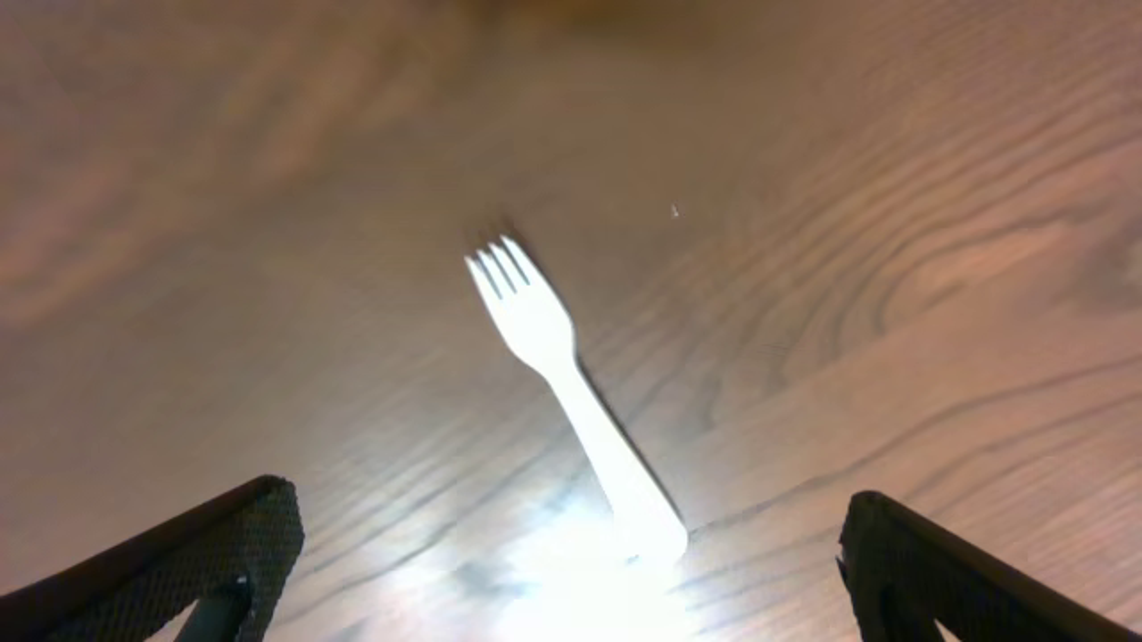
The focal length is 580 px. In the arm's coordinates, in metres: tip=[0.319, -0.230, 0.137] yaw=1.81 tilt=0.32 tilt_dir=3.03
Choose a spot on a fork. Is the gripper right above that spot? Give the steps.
Fork: pixel (525, 305)
Going straight down, the gripper lands at: (527, 355)
Error right in the image ≈ -0.001 m
Error up in the image ≈ 0.021 m
Image right, in the arm's axes = (cos(yaw), sin(yaw)) = (cos(1.81), sin(1.81)) = (-0.237, 0.972)
Image up, in the arm's axes = (-sin(yaw), cos(yaw)) = (-0.972, -0.237)
Move = error right · image right + error up · image up = -0.001 · (-0.237, 0.972) + 0.021 · (-0.972, -0.237) = (-0.020, -0.006) m
Goal = tip + move = (0.319, -0.230) + (-0.020, -0.006) = (0.299, -0.236) m
Distance to move = √((-0.020)² + (-0.006)²) = 0.021 m
Lined up (within 0.02 m)? 0.021 ≥ 0.02, so no
